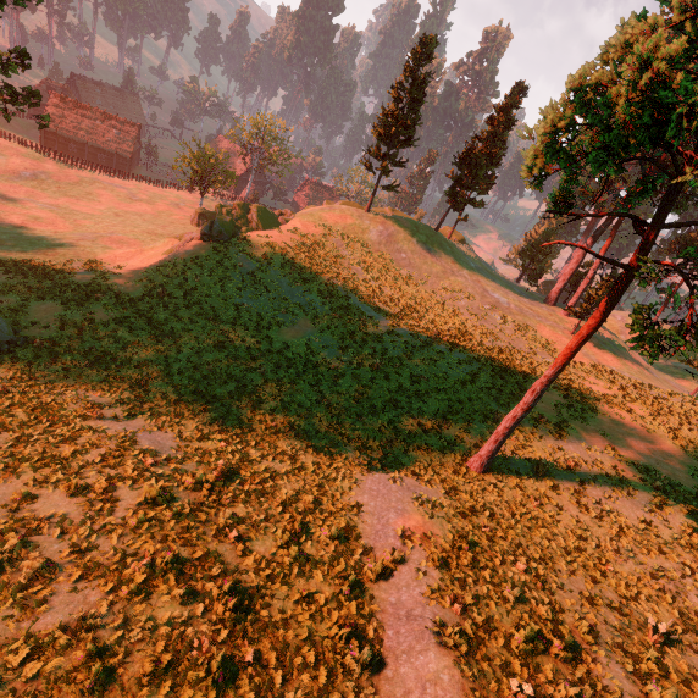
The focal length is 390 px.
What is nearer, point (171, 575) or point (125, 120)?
point (171, 575)

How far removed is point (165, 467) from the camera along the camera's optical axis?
45.5ft

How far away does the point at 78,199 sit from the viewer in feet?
164

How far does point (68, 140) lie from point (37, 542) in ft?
248

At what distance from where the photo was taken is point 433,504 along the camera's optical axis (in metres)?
14.4

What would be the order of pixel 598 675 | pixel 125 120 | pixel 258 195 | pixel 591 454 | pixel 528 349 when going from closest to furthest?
pixel 598 675 < pixel 591 454 < pixel 528 349 < pixel 125 120 < pixel 258 195

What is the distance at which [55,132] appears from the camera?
203ft

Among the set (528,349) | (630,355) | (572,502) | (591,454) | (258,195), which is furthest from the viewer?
(258,195)

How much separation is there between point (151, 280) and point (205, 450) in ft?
59.4

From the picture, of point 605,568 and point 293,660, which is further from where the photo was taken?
point 605,568

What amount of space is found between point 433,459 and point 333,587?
839cm

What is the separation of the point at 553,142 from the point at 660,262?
4988 mm

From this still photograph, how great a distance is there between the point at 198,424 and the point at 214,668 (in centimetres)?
1094

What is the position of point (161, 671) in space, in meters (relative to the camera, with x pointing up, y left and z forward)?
(-5.86, 3.39, 7.39)

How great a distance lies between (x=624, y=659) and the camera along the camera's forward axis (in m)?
9.90

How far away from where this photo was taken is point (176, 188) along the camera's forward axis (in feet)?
221

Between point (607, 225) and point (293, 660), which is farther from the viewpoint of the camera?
point (607, 225)

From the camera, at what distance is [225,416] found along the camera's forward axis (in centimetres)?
1838

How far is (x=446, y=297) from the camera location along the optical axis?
1453 inches

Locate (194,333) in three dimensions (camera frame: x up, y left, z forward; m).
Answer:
(0.98, 9.37, 24.22)

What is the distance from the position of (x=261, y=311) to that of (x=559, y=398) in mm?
20106

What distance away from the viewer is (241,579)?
32.8 feet

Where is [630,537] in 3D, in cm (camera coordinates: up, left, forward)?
(-728, -1091, 1487)
